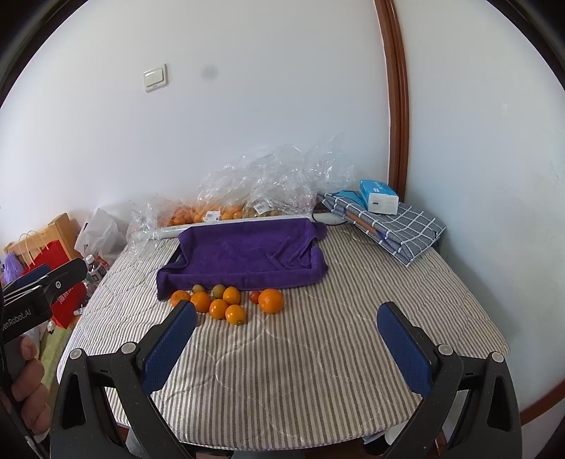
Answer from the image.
the surface at (160, 295)-the surface at (372, 65) closer to camera: the surface at (160, 295)
depth of the surface at (371, 242): 20.0 inches
viewer distance to the surface at (461, 262): 17.3 inches
est. distance the surface at (461, 262) to the surface at (241, 57): 34.2 inches
nearest to cam (the surface at (190, 344)|the surface at (237, 220)): the surface at (190, 344)
the surface at (241, 57) distance from viewpoint: 18.9 inches
